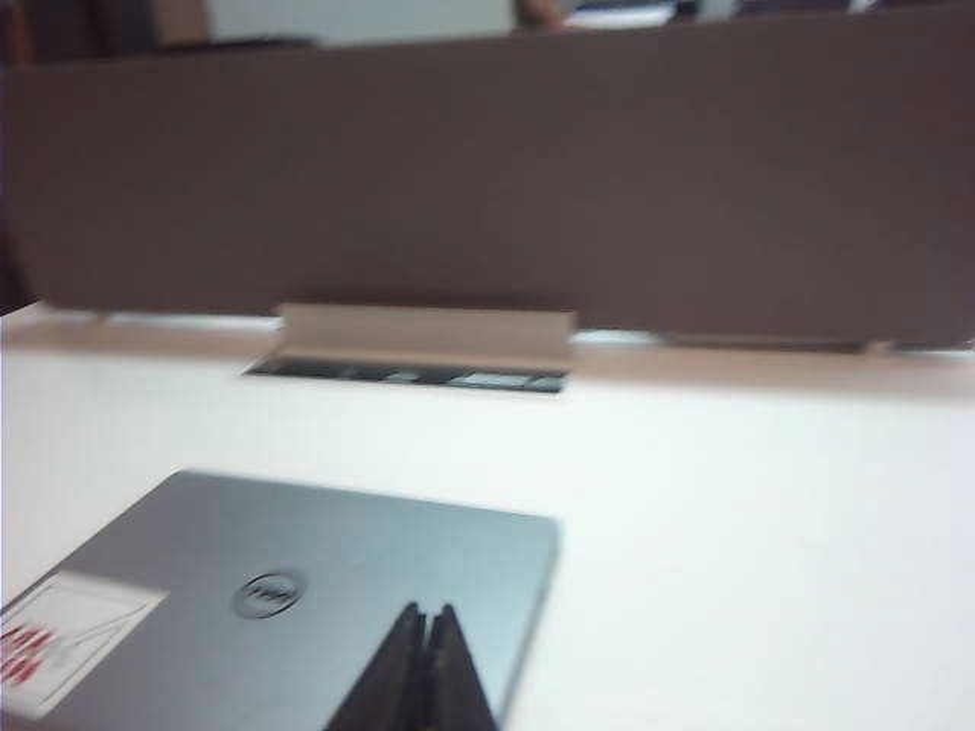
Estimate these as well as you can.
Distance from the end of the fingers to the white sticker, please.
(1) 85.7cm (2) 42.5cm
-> 2
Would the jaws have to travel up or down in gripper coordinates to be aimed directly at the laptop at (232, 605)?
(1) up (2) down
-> 2
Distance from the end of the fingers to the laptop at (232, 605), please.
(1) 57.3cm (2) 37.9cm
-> 2
